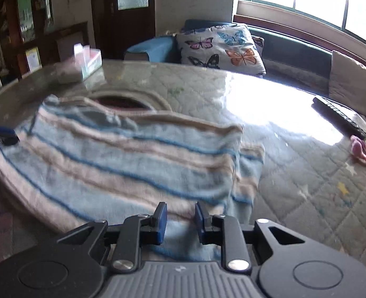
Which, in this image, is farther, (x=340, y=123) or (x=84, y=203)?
(x=340, y=123)

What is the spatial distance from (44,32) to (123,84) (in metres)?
2.675

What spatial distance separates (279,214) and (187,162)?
0.116m

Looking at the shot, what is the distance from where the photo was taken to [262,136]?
279mm

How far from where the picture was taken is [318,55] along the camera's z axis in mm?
1263

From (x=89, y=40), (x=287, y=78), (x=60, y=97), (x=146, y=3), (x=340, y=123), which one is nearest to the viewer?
(x=340, y=123)

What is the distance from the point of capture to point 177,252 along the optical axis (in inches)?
5.08

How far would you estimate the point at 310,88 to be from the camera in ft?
4.456

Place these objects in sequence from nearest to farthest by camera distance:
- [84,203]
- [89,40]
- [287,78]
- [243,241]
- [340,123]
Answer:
1. [243,241]
2. [84,203]
3. [340,123]
4. [287,78]
5. [89,40]

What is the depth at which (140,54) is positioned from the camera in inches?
45.70

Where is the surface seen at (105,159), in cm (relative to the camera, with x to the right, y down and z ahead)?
(-9.4, 1.3, 22.8)

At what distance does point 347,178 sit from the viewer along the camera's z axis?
0.215 metres

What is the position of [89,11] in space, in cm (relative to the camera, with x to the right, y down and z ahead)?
(-114.0, -172.1, 178.7)

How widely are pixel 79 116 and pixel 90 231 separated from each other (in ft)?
0.887

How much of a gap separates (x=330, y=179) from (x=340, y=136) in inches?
5.90

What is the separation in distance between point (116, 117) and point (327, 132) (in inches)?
14.95

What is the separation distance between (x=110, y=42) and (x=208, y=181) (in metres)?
2.642

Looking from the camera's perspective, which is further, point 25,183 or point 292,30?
point 292,30

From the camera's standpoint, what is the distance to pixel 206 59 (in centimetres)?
130.3

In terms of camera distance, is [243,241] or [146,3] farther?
[146,3]

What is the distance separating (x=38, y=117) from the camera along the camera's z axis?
0.285 m

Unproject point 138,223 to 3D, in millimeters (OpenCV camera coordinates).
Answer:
(-21, 34, 84)

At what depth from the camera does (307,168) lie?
231 mm
